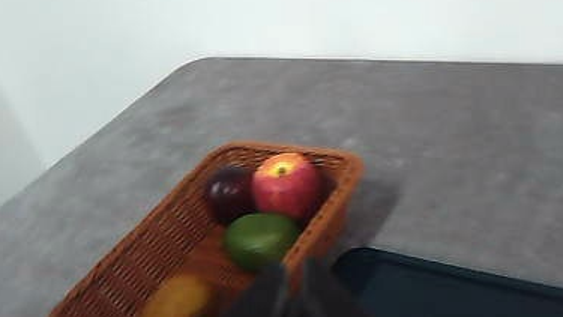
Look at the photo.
Q: Is a left pan the correct fix for the golden fruit being off-centre?
A) no B) yes
A: B
Q: In the camera view, does sliding the golden fruit toward the green fruit at (261, 239) mean moving it right or left?
A) right B) left
A: A
Q: Reading the image line by line, starting at the top like a page of text, which of the green fruit at (261, 239) or the red fruit at (287, 187) comes later?
A) the green fruit B) the red fruit
A: A
Q: Would a line sliding down from the top of the photo reach the dark purple fruit at (231, 194) before the golden fruit?
A) no B) yes
A: B
